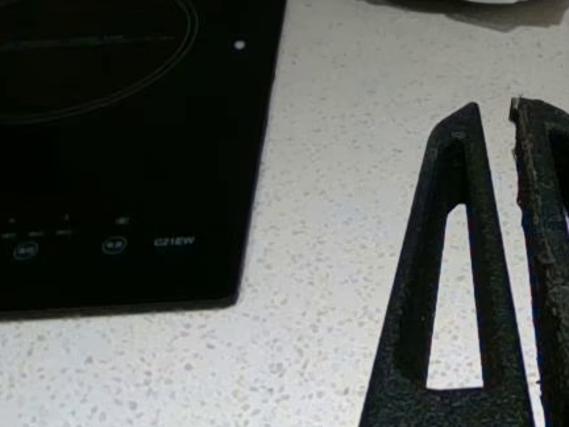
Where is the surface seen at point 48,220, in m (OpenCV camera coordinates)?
(-0.126, 0.003, 0.497)

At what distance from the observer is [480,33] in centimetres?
58.6

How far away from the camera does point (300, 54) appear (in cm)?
59.5

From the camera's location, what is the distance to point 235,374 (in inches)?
16.02

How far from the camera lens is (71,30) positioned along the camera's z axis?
64.9 centimetres

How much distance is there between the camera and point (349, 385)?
0.393 m

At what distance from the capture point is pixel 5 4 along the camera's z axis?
0.690 m

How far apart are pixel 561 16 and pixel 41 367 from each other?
408 mm

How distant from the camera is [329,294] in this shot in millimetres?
433

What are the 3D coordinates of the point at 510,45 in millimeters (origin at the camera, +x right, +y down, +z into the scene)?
(156, -117, 570)

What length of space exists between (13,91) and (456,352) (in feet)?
1.192

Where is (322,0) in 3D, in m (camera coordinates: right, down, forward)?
(0.029, -0.162, 0.643)

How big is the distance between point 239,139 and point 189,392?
6.90 inches

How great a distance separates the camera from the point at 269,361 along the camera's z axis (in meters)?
0.410

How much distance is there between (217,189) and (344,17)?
19.9 centimetres

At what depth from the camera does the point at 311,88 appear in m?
0.564
